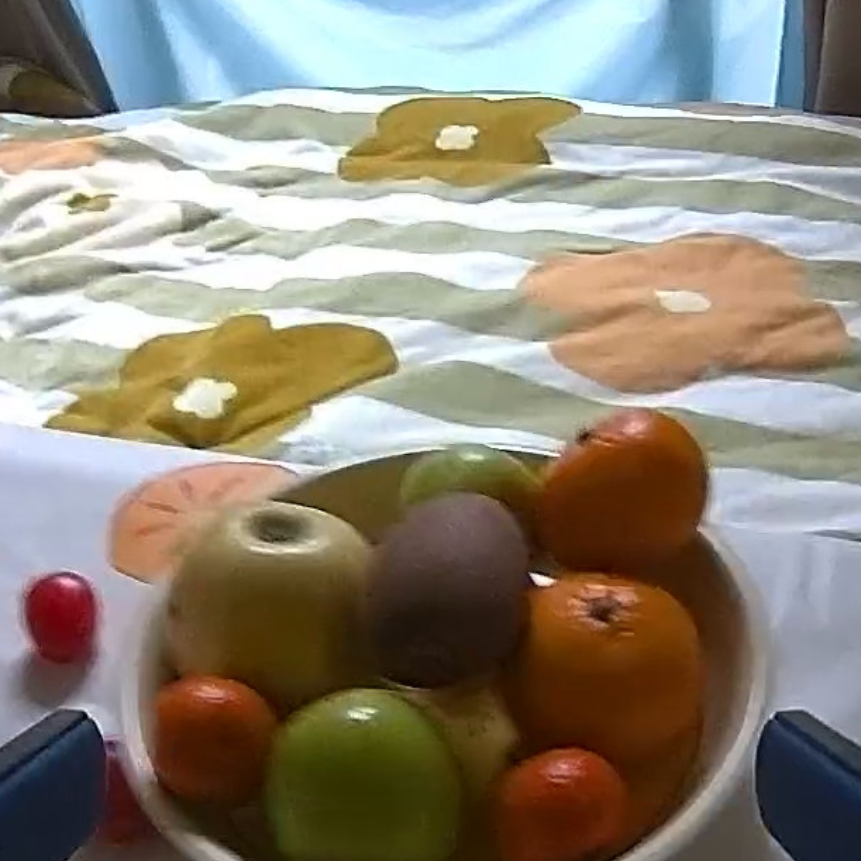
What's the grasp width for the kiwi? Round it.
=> 2 inches
